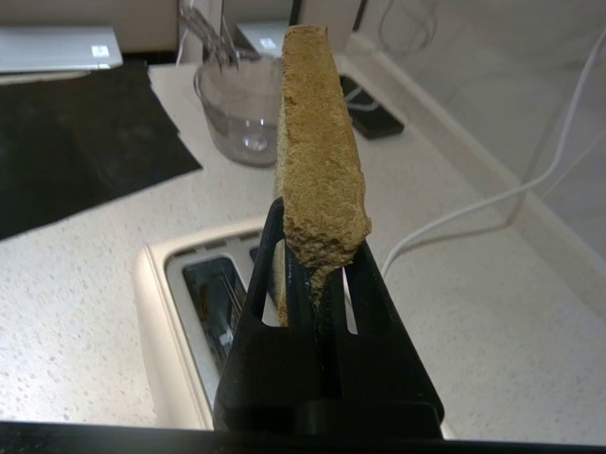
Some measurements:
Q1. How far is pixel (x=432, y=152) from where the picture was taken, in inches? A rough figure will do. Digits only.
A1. 25

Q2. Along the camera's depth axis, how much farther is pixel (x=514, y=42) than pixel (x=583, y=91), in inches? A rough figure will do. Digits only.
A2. 3

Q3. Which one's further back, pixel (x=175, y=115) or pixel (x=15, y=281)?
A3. pixel (x=175, y=115)

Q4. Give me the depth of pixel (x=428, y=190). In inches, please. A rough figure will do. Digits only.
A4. 23

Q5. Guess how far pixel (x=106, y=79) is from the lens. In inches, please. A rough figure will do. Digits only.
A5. 22

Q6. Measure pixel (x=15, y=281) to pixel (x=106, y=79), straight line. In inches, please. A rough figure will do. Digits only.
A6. 13

